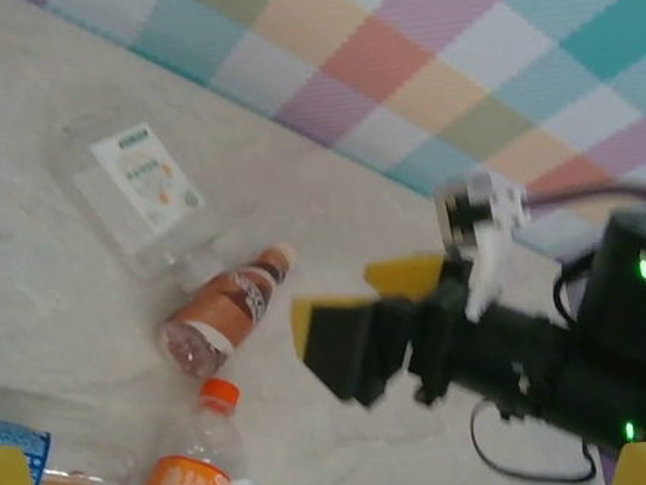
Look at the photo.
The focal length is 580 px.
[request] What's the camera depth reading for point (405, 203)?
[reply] 765 mm
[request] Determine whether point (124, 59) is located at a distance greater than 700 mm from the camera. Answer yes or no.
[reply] No
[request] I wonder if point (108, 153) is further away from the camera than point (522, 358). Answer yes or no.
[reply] Yes
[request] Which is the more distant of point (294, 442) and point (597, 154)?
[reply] Point (597, 154)
